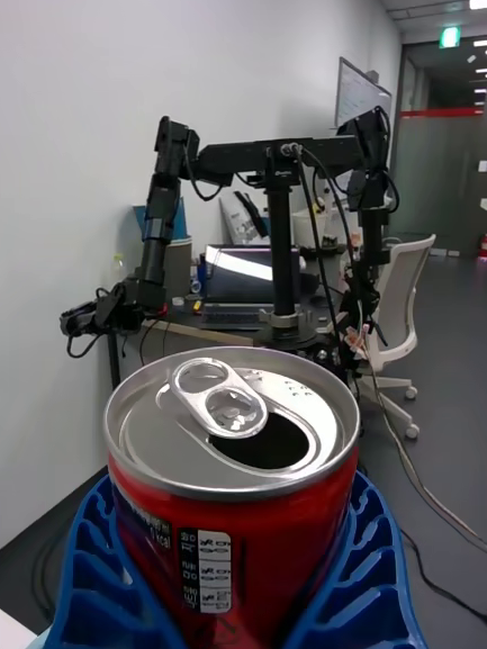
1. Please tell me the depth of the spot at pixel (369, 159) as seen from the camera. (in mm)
roughly 638 mm
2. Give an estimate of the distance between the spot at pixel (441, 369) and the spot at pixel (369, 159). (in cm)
roughly 254.5 cm
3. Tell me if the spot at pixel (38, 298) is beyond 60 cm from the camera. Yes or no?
yes
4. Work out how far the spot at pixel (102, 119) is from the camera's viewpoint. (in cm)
roughly 148.7 cm
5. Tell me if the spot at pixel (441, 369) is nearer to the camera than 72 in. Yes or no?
no
